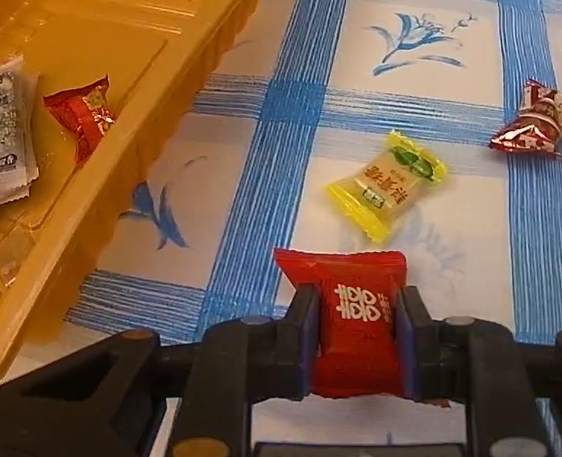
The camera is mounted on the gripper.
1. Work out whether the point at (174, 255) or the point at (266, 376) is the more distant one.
The point at (174, 255).
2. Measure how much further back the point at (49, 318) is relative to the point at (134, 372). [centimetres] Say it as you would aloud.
Ten centimetres.
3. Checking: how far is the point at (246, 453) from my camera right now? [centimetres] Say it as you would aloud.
Seven centimetres.
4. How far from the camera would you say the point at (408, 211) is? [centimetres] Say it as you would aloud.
Twenty-two centimetres.
